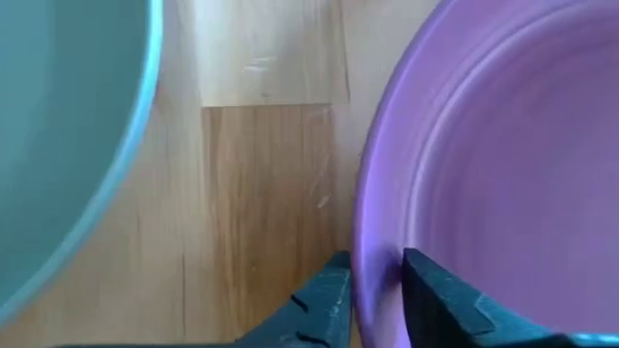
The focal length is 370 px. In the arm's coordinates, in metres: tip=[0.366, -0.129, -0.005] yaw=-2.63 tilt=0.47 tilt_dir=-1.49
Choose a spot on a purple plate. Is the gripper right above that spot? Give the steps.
Purple plate: pixel (529, 175)
Spot straight below the gripper: (376, 266)
Error right in the image ≈ 0.050 m
Error up in the image ≈ 0.028 m
Image right, in the arm's axes = (cos(yaw), sin(yaw)) = (cos(-2.63), sin(-2.63)) = (-0.872, -0.490)
Image up, in the arm's axes = (-sin(yaw), cos(yaw)) = (0.490, -0.872)
Move = error right × image right + error up × image up = 0.050 × (-0.872, -0.490) + 0.028 × (0.490, -0.872) = (-0.030, -0.049) m
New position = tip + move = (0.366, -0.129) + (-0.030, -0.049) = (0.336, -0.178) m
Distance to move = √((-0.030)² + (-0.049)²) = 0.057 m
Lined up (within 0.02 m)? 0.057 ≥ 0.02, so no
